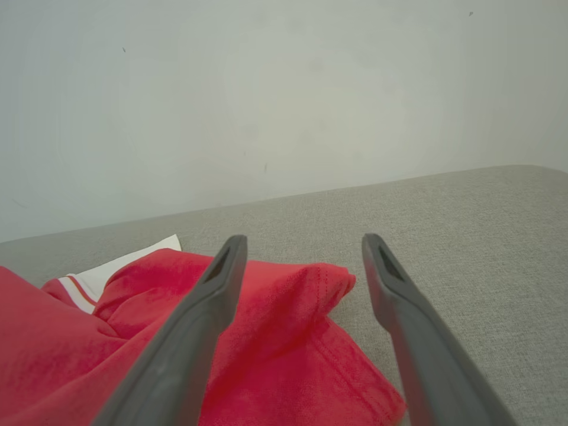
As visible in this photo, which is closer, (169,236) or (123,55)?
(169,236)

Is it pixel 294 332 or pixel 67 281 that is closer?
pixel 294 332

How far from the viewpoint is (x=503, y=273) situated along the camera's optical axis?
0.208 meters

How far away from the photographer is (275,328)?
0.586 ft

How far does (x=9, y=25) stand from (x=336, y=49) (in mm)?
549

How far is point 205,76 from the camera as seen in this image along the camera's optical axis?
1.630 ft

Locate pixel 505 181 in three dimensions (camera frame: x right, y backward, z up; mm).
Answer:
(281, -339, 40)

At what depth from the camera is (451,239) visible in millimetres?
254

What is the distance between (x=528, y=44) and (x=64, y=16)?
0.743 metres

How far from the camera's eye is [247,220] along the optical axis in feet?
1.220

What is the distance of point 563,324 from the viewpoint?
16.4 centimetres

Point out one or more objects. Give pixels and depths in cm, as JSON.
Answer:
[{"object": "red cloth", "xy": [291, 320], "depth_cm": 17.9}]

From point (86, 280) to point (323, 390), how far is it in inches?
10.71

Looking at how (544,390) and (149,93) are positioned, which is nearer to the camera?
(544,390)

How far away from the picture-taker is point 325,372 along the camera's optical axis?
0.166 meters

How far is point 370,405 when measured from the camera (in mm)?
147

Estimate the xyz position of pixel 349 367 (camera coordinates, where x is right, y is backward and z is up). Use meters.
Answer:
(0.038, -0.165, -0.089)

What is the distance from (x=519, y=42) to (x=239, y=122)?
18.74 inches
